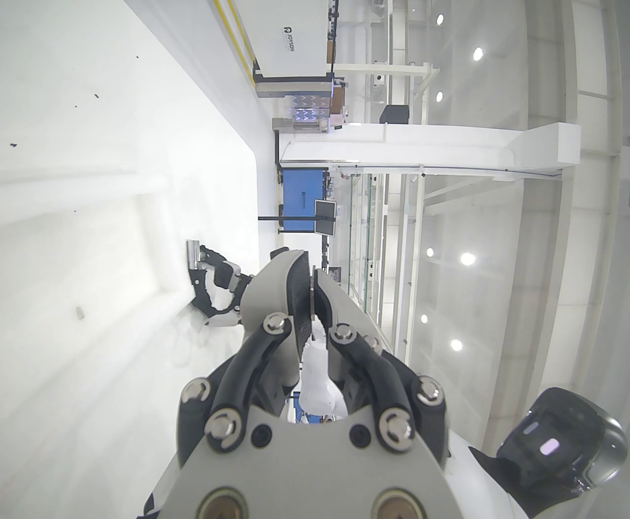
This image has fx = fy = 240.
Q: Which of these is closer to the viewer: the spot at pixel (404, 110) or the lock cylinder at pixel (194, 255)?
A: The lock cylinder at pixel (194, 255)
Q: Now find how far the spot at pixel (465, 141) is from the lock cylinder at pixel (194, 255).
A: 4.62 meters
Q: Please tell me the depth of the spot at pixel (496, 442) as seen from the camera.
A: 4.12 meters
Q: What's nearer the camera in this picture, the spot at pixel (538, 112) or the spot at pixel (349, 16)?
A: The spot at pixel (538, 112)
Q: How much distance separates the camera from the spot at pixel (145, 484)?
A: 0.28 meters
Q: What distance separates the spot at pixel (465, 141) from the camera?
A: 3.59 meters
